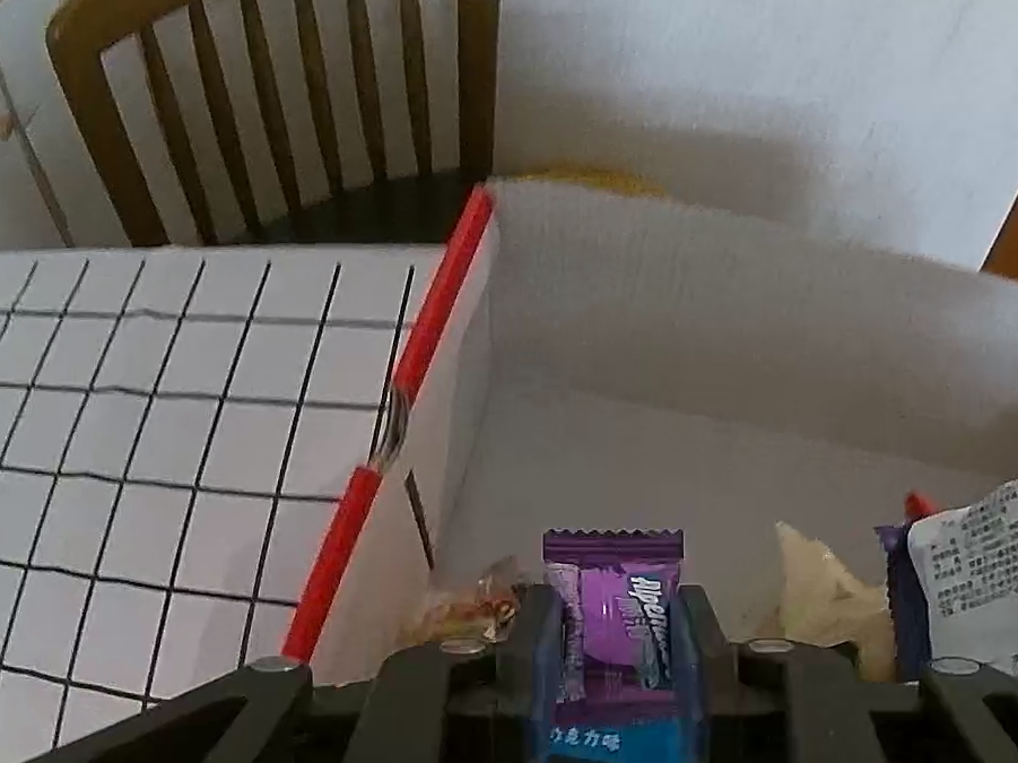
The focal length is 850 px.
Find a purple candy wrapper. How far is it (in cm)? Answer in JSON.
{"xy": [619, 581], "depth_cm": 15.4}
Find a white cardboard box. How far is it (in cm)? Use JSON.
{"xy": [607, 362], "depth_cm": 35.0}
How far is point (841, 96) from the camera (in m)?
1.064
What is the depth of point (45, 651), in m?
0.276
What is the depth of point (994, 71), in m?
1.022
